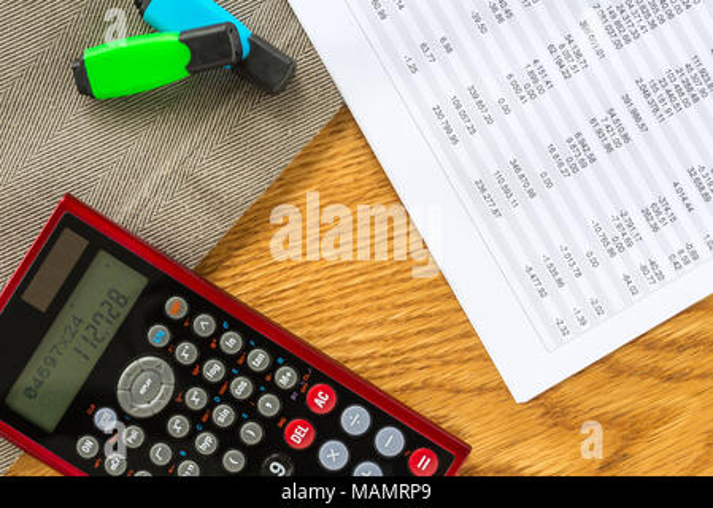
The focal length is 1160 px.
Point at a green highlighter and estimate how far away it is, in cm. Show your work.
Location: (154, 61)
Edge pixels: (75, 78), (238, 40)
Size in pixels = √((238 − 75)² + (78 − 40)²) = 167 px
Actual size ≈ 6.3 cm
Depth = focal length × actual size ÷ size in pixels = 1160 × 6.3 ÷ 167 = 43.8 cm
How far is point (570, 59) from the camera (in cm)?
45.5
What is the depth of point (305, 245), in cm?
46.1
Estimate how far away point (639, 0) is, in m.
0.456
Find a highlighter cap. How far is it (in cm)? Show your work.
Location: (267, 65)
Edge pixels: (250, 53), (288, 83)
Size in pixels = √((288 − 250)² + (83 − 53)²) = 48 px
Actual size ≈ 1.9 cm
Depth = focal length × actual size ÷ size in pixels = 1160 × 1.9 ÷ 48 = 45.9 cm
